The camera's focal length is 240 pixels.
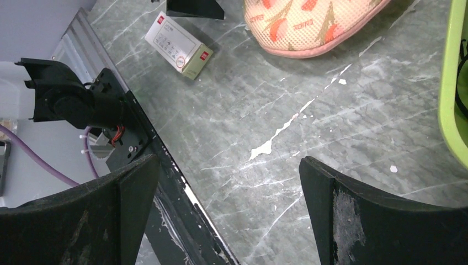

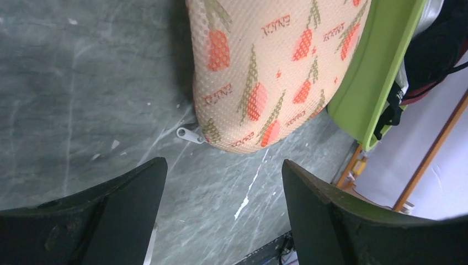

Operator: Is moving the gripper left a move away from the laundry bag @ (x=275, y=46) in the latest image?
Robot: Yes
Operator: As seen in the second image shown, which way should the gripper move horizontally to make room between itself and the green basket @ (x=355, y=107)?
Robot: left
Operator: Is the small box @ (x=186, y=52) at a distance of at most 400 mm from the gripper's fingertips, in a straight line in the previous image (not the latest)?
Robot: Yes
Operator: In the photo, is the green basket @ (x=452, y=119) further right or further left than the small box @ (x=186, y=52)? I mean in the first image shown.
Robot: right
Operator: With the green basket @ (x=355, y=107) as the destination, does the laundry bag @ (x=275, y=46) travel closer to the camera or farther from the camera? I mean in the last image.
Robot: farther
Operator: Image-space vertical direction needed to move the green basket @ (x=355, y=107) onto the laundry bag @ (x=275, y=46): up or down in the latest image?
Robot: up
